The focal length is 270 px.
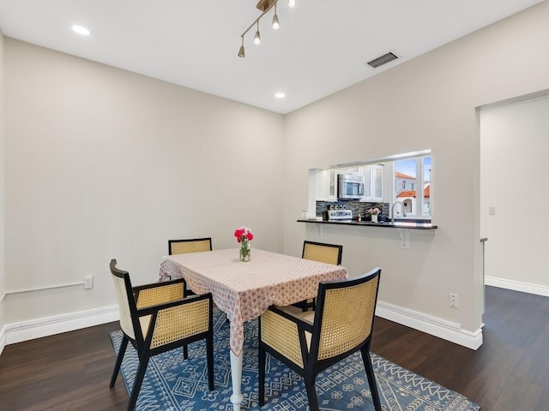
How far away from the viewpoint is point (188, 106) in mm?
3566

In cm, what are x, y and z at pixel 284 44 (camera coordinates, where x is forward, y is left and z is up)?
(260, -9, 152)

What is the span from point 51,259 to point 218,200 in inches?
74.6

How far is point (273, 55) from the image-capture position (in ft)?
9.14

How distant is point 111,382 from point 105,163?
212cm

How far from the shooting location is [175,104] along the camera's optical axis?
3463 millimetres

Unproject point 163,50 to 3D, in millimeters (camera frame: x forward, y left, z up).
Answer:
(2703, 1093, 1532)

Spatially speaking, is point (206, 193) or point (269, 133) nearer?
point (206, 193)

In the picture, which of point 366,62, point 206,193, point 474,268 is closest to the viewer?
point 474,268

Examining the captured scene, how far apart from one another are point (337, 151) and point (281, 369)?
8.65 feet

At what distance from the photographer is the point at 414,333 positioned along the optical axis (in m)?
2.73

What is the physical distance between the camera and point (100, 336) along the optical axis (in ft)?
8.71

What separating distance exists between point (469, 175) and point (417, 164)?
5.97 feet

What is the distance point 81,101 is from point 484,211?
5.75 metres

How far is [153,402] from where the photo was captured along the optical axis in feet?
5.70

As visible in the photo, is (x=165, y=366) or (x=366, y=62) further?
(x=366, y=62)

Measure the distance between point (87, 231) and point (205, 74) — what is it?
85.6 inches

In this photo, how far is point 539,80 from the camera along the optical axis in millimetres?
2082

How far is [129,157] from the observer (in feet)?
10.3

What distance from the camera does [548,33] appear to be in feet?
6.69

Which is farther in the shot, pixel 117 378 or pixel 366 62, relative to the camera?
pixel 366 62

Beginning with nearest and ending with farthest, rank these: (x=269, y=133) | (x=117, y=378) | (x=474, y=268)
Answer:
(x=117, y=378) < (x=474, y=268) < (x=269, y=133)

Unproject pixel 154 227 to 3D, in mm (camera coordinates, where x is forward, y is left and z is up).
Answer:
(3287, 1432, -262)
